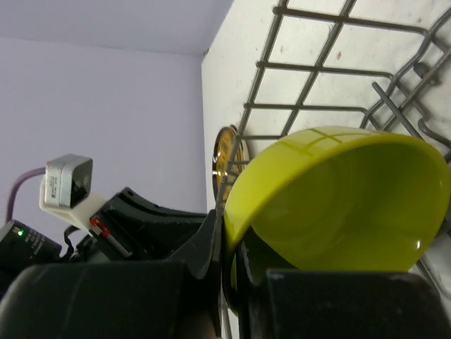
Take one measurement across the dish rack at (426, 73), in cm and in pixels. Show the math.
Physical span ≈ 10.3 cm
Opposite edges: (251, 86), (433, 86)
Apparent span = 433 − 251 = 182 px
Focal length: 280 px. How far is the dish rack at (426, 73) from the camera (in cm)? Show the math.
Depth = focal length × physical span ÷ apparent span = 280 × 10.3 ÷ 182 = 15.8 cm
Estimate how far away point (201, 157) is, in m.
0.807
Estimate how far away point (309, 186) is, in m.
0.161
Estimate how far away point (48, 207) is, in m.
0.238
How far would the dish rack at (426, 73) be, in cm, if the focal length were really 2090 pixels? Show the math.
Depth = focal length × physical span ÷ apparent span = 2090 × 10.3 ÷ 182 = 118.3 cm
